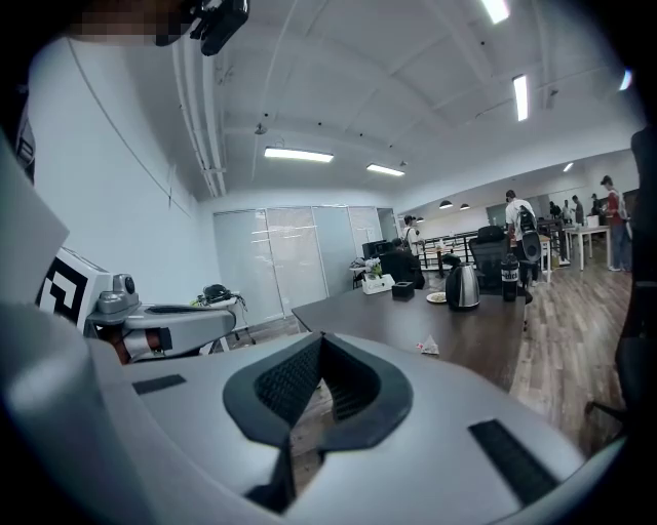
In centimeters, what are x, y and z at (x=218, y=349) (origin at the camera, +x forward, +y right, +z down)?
(189.3, -166.1, 138.6)

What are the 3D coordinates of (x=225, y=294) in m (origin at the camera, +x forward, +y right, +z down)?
(1.956, -1.442, 0.512)

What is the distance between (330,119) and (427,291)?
3.422 m

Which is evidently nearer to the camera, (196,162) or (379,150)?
(196,162)

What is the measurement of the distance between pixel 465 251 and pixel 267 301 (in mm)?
5352

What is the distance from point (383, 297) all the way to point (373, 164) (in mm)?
3136

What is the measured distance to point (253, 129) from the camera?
208.6 centimetres

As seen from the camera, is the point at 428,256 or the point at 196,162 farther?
the point at 428,256

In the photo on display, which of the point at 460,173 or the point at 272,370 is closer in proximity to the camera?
the point at 272,370

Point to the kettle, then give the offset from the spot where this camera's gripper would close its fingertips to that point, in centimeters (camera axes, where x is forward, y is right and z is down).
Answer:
(463, 287), offset (44.6, 61.6, 7.5)

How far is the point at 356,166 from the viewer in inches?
165.84

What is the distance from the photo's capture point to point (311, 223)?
3.632 metres

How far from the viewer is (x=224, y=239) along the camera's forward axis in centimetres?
274.0

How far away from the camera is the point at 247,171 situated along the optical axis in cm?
294.4

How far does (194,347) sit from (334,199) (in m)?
4.224

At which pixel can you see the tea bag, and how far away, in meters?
[428, 349], 0.405 meters

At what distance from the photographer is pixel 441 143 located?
3034mm

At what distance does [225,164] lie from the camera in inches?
98.81

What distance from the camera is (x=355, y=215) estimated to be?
4.288 meters
